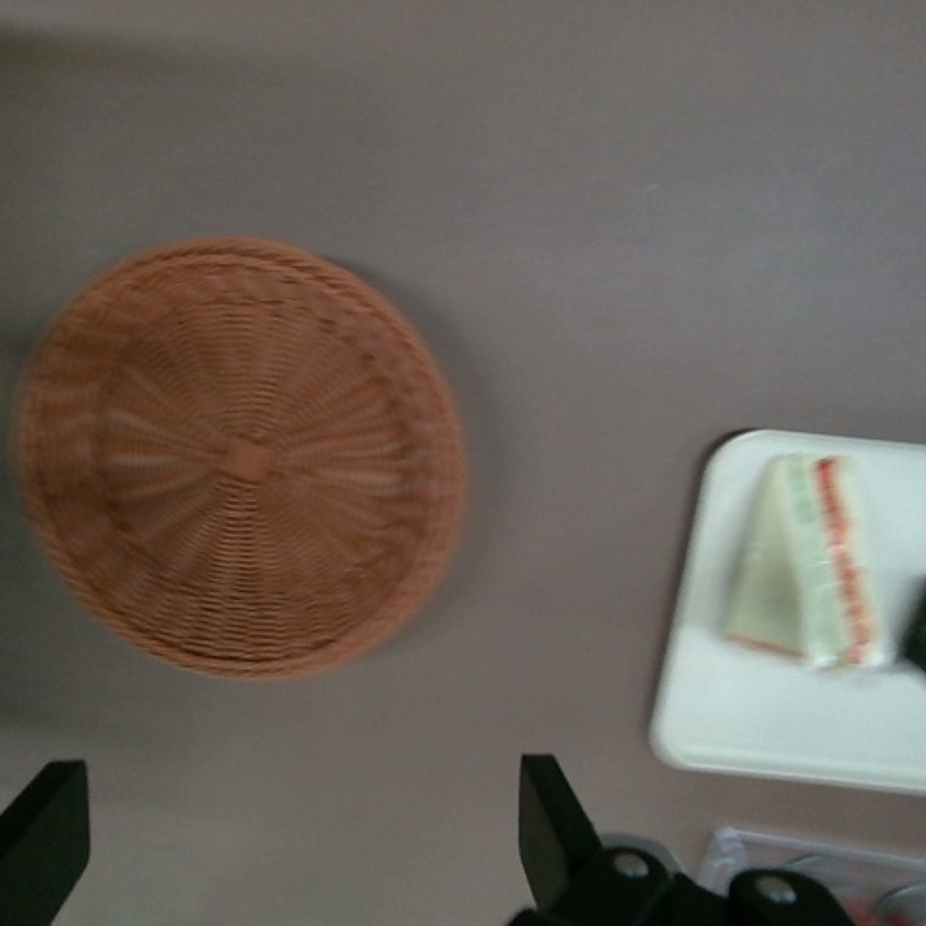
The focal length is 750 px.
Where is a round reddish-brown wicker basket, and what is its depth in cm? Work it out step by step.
Location: (242, 462)
Edge pixels: (18, 458), (463, 458)
Size in the image = 463 - 18 = 445 px
Real size ≈ 29.0 cm
Depth = focal length × real size / size in the image = 750 × 29.0 / 445 = 48.9 cm
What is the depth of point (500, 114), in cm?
46.9
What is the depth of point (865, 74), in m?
0.453
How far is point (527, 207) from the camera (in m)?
0.482
